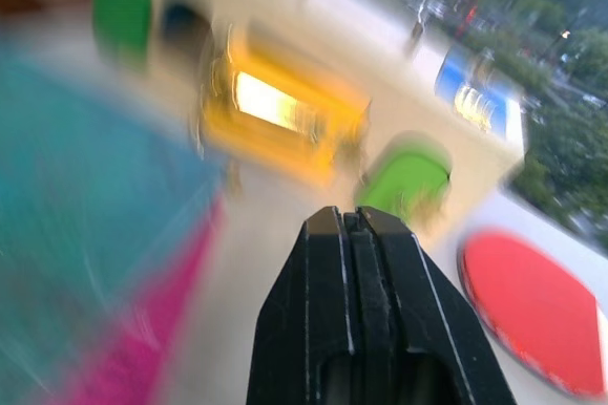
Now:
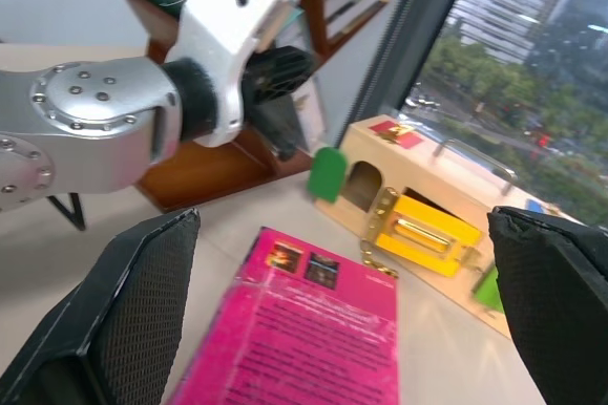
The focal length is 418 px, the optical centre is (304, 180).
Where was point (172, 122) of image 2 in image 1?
out of view
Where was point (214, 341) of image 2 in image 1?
out of view
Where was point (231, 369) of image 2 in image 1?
out of view
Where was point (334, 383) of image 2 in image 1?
out of view
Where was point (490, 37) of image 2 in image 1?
out of view
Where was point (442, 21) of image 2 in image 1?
out of view
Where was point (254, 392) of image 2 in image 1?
out of view
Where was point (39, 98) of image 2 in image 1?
out of view
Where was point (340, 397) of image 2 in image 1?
out of view
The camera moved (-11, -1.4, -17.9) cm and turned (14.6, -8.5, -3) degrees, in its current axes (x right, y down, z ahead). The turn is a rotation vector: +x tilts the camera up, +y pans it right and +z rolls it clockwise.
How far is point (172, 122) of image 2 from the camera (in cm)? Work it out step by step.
Same point in image 1: out of view, so can't triangulate
Depth by eye ≈ 20.9 cm
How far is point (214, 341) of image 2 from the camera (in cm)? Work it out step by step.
Same point in image 1: out of view, so can't triangulate
Depth by eye ≈ 28.1 cm
